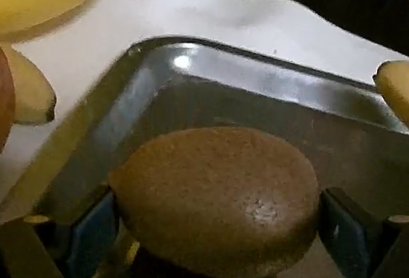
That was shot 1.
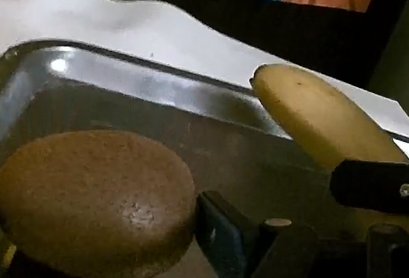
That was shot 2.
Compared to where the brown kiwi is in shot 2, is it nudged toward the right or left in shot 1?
right
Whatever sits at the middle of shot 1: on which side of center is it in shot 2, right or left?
left
